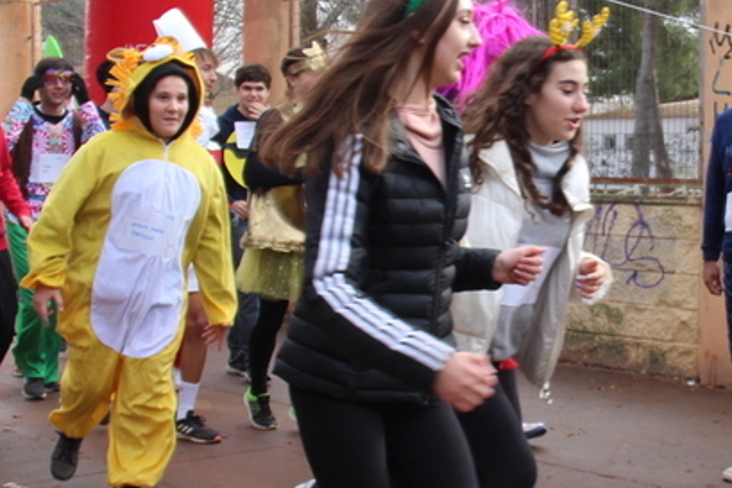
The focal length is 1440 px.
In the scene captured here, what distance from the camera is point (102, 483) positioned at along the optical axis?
6.59 m

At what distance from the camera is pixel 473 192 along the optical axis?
479 centimetres

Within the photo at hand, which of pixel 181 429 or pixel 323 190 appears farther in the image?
pixel 181 429

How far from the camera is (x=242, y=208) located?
344 inches

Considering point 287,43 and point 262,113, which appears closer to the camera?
point 262,113

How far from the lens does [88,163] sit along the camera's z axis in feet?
19.7

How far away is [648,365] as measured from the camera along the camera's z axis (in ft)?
30.7

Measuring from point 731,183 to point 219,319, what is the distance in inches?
91.8

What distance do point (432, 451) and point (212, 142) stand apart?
577cm

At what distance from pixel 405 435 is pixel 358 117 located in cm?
73

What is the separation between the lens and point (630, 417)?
799 centimetres

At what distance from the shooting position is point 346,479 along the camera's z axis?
10.5 ft

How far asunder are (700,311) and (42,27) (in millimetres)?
12514

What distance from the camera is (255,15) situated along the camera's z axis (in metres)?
13.3

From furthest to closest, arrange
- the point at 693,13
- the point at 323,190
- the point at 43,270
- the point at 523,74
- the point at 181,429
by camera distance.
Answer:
the point at 693,13, the point at 181,429, the point at 43,270, the point at 523,74, the point at 323,190

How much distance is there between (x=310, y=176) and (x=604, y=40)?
6.82m

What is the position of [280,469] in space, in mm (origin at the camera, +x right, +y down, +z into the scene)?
(-398, 1054, 6783)

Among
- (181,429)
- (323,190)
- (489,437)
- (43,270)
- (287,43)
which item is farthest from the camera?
(287,43)

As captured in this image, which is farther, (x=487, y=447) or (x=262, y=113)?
(x=262, y=113)

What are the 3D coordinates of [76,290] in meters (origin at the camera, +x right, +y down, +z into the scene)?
(-1.18, 0.20, 6.13)

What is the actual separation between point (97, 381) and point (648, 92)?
15.4ft

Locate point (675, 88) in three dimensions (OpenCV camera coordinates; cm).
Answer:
(198, -100, 913)

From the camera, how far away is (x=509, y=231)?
478 cm
